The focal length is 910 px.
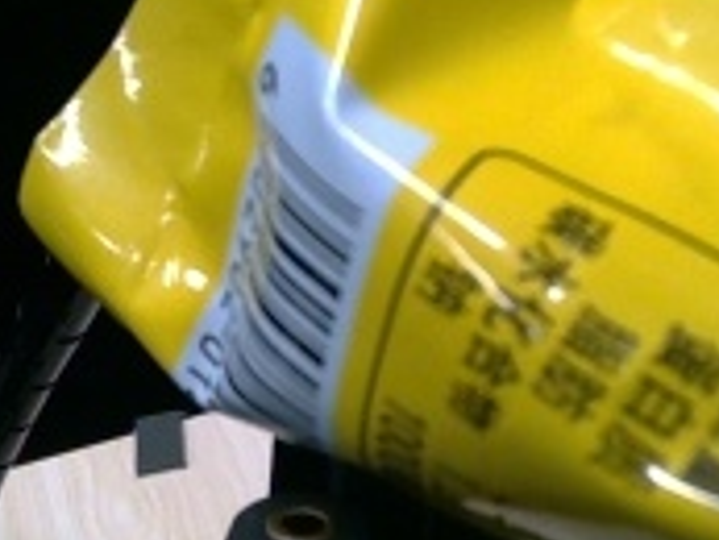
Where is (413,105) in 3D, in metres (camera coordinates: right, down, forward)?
(0.003, -0.011, 0.060)

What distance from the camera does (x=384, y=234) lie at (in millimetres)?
60

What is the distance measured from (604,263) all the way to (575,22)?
0.016 meters

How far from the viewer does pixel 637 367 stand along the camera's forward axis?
5.3 cm

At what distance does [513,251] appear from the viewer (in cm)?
5.6

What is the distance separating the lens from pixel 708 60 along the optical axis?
0.055 metres

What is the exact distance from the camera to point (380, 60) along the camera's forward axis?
0.060 meters

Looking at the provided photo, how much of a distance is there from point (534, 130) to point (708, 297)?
0.015 metres

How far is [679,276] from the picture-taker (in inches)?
2.05

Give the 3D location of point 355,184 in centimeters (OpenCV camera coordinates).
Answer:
(0.0, -0.6, 6.1)

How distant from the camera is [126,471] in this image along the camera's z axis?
1.236ft

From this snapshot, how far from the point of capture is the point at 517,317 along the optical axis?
0.183 feet

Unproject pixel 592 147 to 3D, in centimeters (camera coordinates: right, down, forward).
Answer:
(1.4, -0.7, 5.6)

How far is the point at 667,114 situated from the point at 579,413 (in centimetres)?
1.8

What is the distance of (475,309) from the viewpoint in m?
0.057
